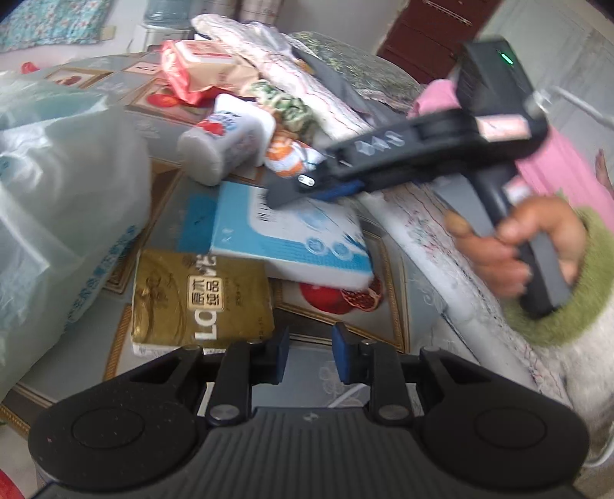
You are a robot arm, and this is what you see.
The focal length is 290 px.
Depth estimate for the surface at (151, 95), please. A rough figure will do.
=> 0.28 m.
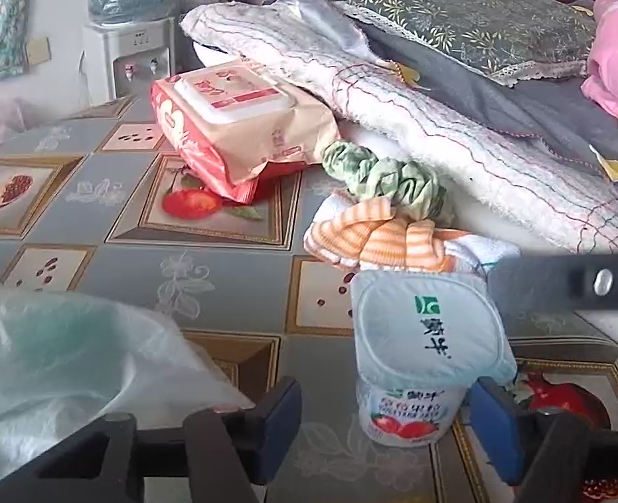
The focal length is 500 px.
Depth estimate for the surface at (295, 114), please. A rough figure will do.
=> 0.38 m.
